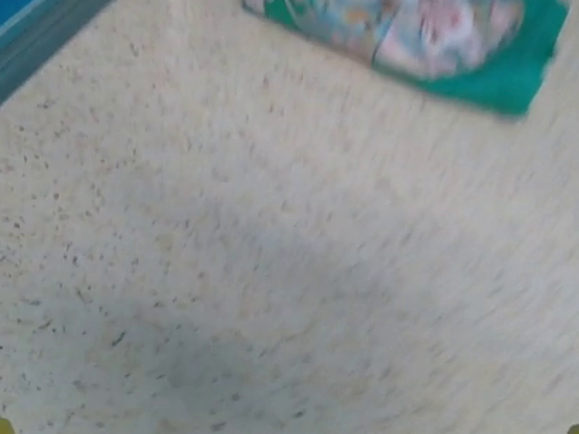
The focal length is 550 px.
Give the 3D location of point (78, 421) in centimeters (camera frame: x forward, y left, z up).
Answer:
(21.9, 8.6, -8.4)

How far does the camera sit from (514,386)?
25.9 cm

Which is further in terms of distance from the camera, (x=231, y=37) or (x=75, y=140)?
(x=231, y=37)

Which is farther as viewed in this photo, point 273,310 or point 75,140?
point 75,140

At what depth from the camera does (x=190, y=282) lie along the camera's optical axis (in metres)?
0.265

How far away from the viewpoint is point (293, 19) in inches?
14.75

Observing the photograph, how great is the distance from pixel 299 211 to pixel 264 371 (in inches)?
3.67

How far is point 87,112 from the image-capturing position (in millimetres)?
318

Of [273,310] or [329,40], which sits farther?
[329,40]

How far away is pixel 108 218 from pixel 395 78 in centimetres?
21.4

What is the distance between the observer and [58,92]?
32.3cm

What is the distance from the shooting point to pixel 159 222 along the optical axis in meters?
0.282

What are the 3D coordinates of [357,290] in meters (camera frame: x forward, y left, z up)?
(0.277, -0.034, -0.037)

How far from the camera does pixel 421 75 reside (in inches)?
14.43

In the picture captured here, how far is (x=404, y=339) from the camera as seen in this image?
10.42 inches

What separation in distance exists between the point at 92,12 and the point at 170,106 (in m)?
0.109

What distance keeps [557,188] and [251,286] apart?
205 mm
